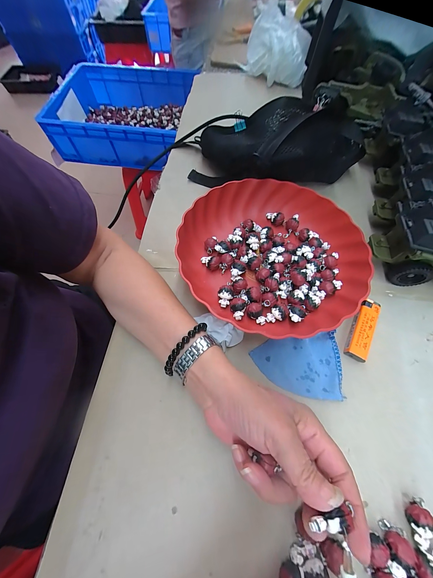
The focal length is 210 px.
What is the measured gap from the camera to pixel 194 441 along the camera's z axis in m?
0.227

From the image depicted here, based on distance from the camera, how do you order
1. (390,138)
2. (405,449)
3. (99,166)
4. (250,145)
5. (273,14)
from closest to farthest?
1. (405,449)
2. (250,145)
3. (390,138)
4. (273,14)
5. (99,166)

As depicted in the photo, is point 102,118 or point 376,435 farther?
point 102,118

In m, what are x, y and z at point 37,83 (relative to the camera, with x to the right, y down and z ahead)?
(-1.364, -1.562, 1.576)

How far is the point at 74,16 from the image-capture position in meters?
1.334

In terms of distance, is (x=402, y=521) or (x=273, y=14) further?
(x=273, y=14)

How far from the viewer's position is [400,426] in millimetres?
243

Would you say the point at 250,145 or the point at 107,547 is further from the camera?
the point at 250,145

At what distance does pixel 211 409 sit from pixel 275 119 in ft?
1.427

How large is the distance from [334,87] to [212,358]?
55.4cm

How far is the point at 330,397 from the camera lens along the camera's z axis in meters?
0.243

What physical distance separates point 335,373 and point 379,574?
156 millimetres

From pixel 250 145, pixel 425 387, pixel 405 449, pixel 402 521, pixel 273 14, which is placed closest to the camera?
pixel 402 521

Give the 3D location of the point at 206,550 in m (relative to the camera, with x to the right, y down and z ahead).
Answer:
(-0.010, 0.235, 0.197)

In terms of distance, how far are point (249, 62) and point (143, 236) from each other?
0.591 metres

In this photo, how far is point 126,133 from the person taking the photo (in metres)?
0.652

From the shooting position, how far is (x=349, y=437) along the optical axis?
234 mm

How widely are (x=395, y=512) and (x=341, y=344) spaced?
155 millimetres

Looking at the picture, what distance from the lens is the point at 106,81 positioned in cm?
78.7

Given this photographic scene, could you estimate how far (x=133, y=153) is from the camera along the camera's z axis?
718 millimetres

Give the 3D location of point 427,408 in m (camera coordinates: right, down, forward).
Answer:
(0.238, 0.136, 0.252)

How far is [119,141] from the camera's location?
2.237 feet

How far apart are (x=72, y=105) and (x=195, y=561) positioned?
1184mm
